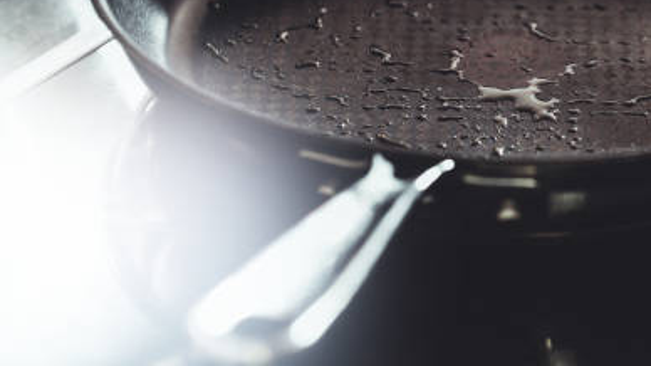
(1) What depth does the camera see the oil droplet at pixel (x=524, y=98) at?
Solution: 48.8 cm
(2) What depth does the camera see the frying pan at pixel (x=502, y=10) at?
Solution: 53.5 cm
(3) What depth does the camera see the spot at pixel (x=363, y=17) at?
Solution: 52.9 cm
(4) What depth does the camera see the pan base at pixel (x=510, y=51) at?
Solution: 51.1 cm
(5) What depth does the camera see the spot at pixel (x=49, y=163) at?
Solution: 48.1 cm
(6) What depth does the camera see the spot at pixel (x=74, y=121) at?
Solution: 49.7 cm
